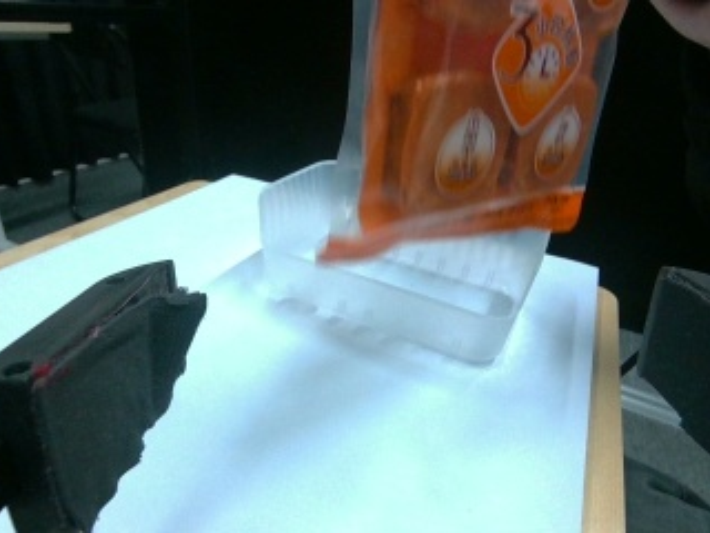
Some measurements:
Operator: Say how much deeper the surface at (300, 114) sits than the surface at (622, 243). Tell me briefly.
Robot: About 30.9 centimeters further away.
Operator: Say how much deeper the surface at (276, 189) sits than the bag at (473, 123). Tell me briefly.
Robot: About 19.9 centimeters further away.
Operator: Say how much deeper the surface at (247, 85) sits than the surface at (333, 269). Tell me briefly.
Robot: About 102.0 centimeters further away.
Operator: Say how much deeper the surface at (300, 47) sits than the surface at (551, 123). Tell me briefly.
Robot: About 104.2 centimeters further away.
Operator: Report the point-to-point distance between the surface at (622, 243) and the bag at (473, 123). Tell me briefly.
Robot: 100.2 centimeters or so.
Operator: Find the distance between the surface at (247, 85) and the surface at (276, 189). Tell me briefly.
Robot: Estimated: 110.9 centimeters.
Operator: Estimate how far the surface at (551, 123) lies from the surface at (333, 269) in the physical scene. Tell me briefly.
Robot: Roughly 19.9 centimeters.
